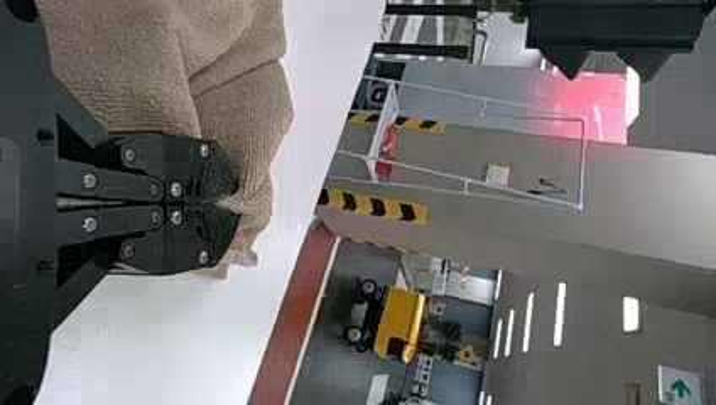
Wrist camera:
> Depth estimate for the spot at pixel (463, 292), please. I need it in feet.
41.6 ft
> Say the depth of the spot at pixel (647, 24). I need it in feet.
5.4 ft
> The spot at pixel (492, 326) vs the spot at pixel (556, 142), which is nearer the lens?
the spot at pixel (556, 142)
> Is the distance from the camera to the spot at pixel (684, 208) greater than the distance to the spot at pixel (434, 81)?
no
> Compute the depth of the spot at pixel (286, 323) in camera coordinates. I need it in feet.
8.2 ft
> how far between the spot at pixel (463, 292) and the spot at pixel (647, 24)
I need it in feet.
39.1 ft
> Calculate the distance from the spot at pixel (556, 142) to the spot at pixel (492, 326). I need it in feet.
37.3 ft
